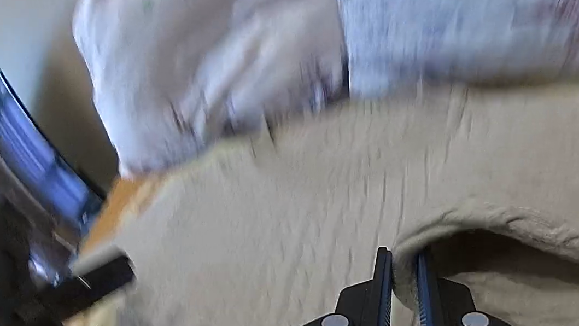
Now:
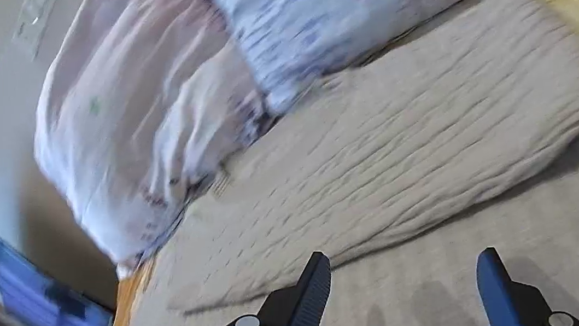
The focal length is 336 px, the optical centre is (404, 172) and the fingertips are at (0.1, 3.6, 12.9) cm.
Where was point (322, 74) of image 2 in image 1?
[429, 78]
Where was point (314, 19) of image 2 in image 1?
[447, 16]
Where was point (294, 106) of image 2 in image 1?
[380, 96]
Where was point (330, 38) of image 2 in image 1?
[457, 45]
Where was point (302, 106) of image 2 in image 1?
[390, 101]
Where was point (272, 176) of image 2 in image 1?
[327, 171]
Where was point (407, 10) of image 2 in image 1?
[555, 60]
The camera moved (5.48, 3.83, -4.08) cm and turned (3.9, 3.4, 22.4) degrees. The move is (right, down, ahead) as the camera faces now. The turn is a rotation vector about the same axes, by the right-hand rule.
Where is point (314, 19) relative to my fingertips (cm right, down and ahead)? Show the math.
In image 1: (447, 16)
Lens distortion: too large to triangulate
Depth by eye ≈ 26.3 cm
Right of the camera ≈ -7.8 cm
Down from the camera ≈ -13.2 cm
From the fingertips = (right, down, depth) - fingertips = (-7.8, -13.2, 26.3) - (0.1, 3.6, 12.9) = (-7.9, -16.8, 13.4) cm
Is that point where the fingertips would close? no
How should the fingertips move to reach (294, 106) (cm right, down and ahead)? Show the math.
In image 1: (380, 96)
Lens distortion: too large to triangulate
Depth by eye ≈ 31.9 cm
Right of the camera ≈ -10.9 cm
Down from the camera ≈ -6.6 cm
From the fingertips = (right, down, depth) - fingertips = (-10.9, -6.6, 31.9) - (0.1, 3.6, 12.9) = (-11.0, -10.2, 19.0) cm
Is that point where the fingertips would close? no
